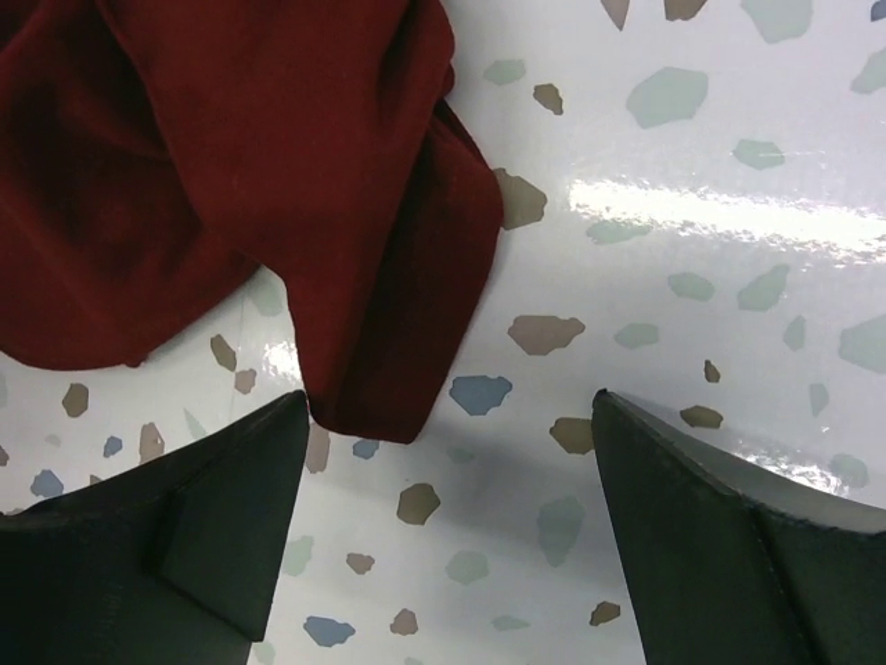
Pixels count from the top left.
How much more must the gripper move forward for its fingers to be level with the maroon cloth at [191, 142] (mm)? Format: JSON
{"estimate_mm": 42}

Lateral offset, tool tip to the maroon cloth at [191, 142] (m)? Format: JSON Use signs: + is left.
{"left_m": 0.064}

